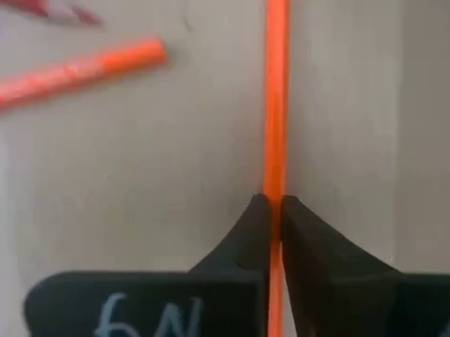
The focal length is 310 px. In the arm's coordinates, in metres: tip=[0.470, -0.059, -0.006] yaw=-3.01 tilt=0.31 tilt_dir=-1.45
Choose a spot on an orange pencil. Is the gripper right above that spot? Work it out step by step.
Orange pencil: pixel (273, 94)
Spot straight below the gripper: (272, 220)
Error right in the picture ≈ -0.001 m
Error up in the picture ≈ 0.044 m
Picture right, in the arm's axes = (cos(yaw), sin(yaw)) = (cos(-3.01), sin(-3.01)) = (-0.991, -0.131)
Picture up, in the arm's axes = (-sin(yaw), cos(yaw)) = (0.131, -0.991)
Move = error right * picture right + error up * picture up = -0.001 * (-0.991, -0.131) + 0.044 * (0.131, -0.991) = (0.007, -0.043) m
New position = tip + move = (0.470, -0.059) + (0.007, -0.043) = (0.477, -0.102) m
Distance to move = sqrt(0.007^2 + (-0.043)^2) = 0.044 m
Lined up (within 0.02 m)? 0.044 >= 0.02, so no
